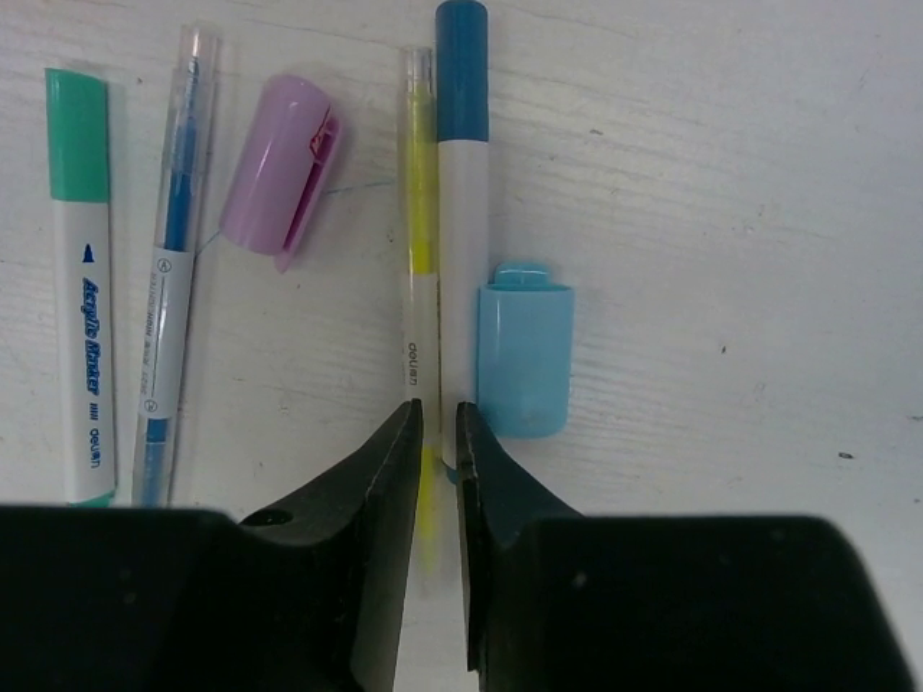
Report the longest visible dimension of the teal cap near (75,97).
~3.0 centimeters
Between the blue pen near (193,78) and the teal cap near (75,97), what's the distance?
~2.9 centimeters
